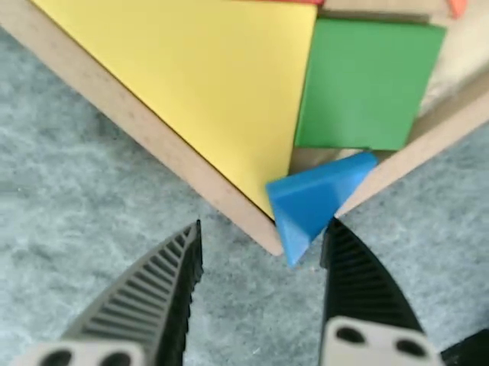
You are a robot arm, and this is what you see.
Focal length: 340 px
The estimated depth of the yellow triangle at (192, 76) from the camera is 94 millimeters.
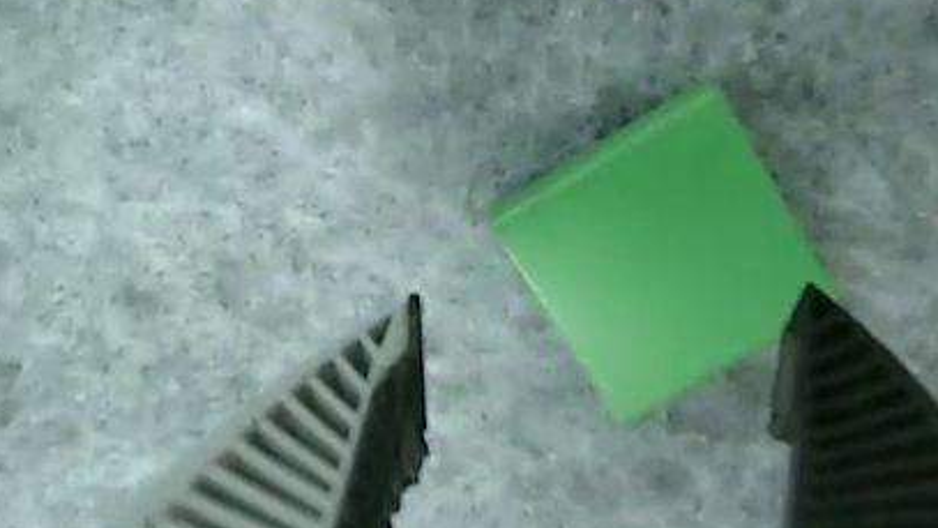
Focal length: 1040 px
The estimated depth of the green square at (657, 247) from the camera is 140 millimeters.
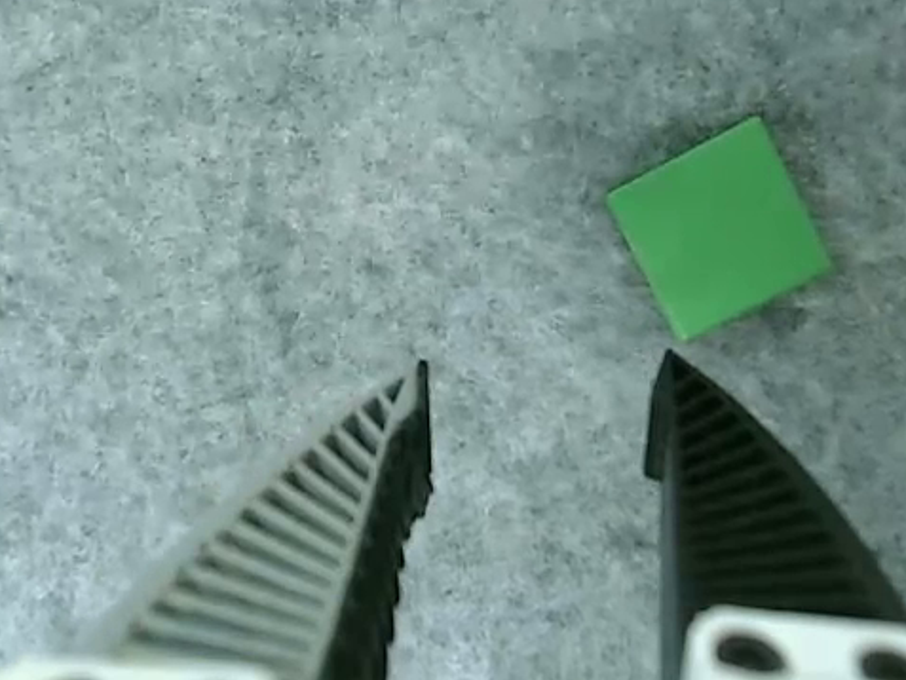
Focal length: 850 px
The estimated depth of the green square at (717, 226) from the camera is 179 millimeters.
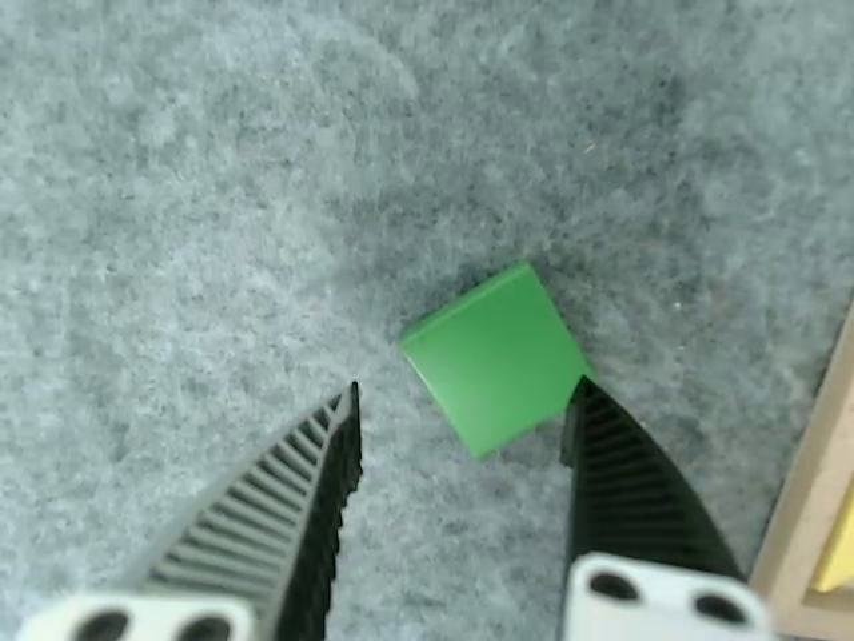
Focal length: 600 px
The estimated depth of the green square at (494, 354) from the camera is 140 millimeters.
